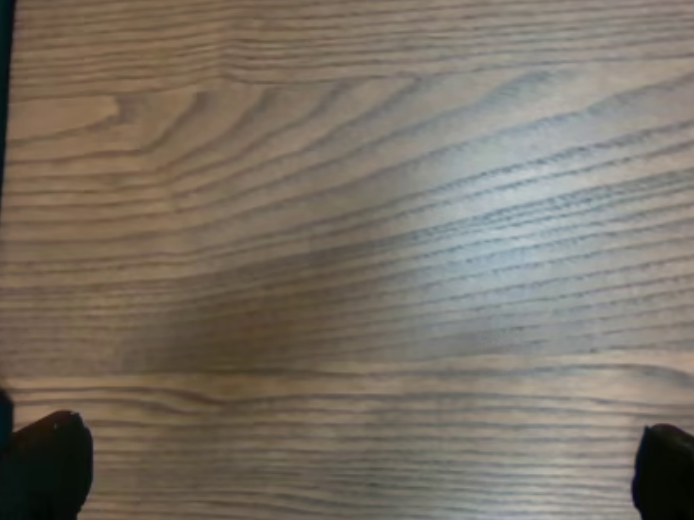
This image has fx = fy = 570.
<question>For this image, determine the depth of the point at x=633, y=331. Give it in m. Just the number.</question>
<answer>0.232</answer>
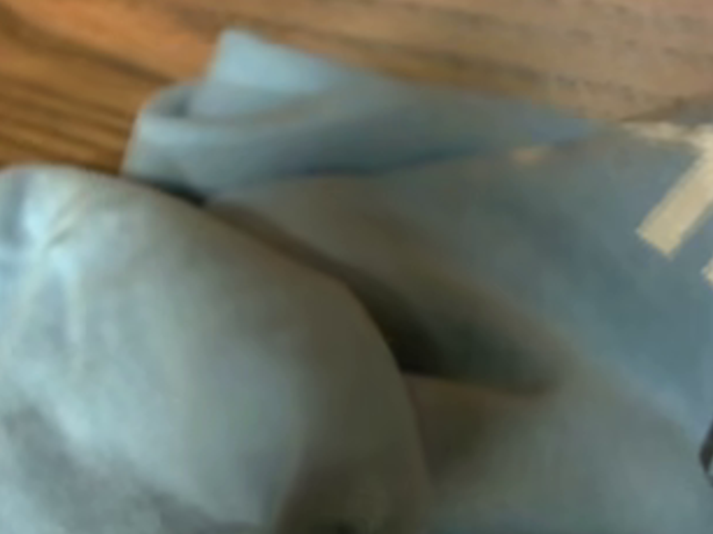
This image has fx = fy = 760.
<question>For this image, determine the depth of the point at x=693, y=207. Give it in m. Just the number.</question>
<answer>0.144</answer>
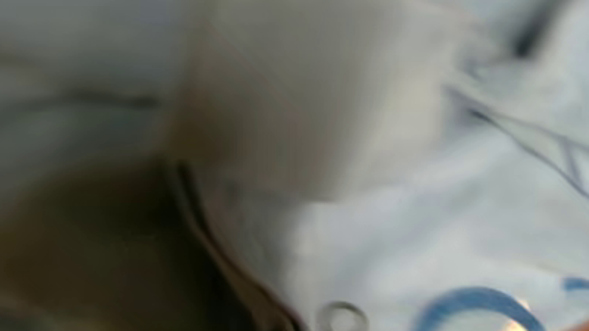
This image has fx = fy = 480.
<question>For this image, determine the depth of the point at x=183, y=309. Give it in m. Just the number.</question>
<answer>0.135</answer>
